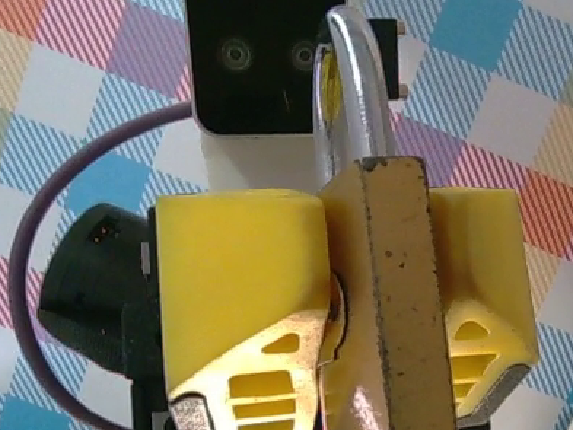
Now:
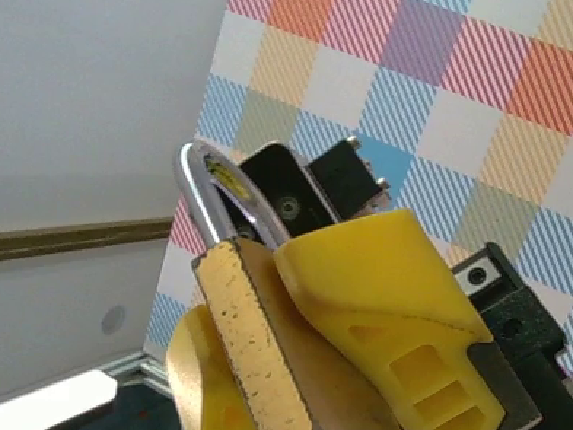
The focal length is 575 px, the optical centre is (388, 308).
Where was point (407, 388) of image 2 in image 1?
moved
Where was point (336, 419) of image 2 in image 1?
moved
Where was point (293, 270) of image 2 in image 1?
moved
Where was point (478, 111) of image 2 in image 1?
hidden
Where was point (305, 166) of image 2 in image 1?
moved
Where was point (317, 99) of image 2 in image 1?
[34, 103]
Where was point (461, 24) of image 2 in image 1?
hidden
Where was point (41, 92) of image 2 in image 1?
out of view
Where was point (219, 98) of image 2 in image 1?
out of view
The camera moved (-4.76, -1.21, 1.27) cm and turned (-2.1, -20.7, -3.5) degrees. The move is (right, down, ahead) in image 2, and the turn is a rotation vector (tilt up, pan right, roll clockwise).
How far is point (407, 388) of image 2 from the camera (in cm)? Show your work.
In image 1: it moved, so can't triangulate
Depth by eye ≈ 11.0 cm
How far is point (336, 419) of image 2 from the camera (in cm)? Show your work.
In image 1: it moved, so can't triangulate
Depth by eye ≈ 8.8 cm
